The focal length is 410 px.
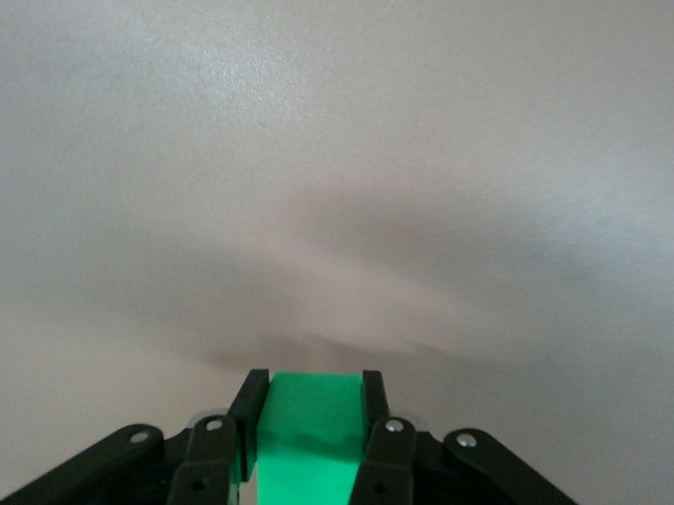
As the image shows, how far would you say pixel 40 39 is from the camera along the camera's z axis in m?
0.18

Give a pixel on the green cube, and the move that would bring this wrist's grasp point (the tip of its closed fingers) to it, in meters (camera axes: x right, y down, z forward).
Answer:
(311, 426), offset (0.001, -0.009, -0.036)

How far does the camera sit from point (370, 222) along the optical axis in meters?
0.19

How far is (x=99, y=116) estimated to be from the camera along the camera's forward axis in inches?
7.52

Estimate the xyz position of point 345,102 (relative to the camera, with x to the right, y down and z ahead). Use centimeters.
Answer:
(0.3, -6.9, 18.2)

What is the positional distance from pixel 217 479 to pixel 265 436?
40 millimetres

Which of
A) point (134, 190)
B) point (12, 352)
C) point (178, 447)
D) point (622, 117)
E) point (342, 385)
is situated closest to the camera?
point (178, 447)

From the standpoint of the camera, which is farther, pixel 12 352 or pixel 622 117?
pixel 12 352

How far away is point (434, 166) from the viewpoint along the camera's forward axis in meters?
0.18

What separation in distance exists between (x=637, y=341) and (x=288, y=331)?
0.17 metres

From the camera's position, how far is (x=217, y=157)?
0.19 m

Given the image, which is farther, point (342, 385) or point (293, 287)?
point (293, 287)

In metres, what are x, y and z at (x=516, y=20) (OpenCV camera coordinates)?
(0.074, -0.099, 0.169)

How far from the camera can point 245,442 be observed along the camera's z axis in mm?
125

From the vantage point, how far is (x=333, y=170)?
0.19 meters

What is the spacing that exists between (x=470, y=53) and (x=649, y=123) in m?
0.08

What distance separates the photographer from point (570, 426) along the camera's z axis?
211 mm

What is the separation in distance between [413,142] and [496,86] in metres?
0.04
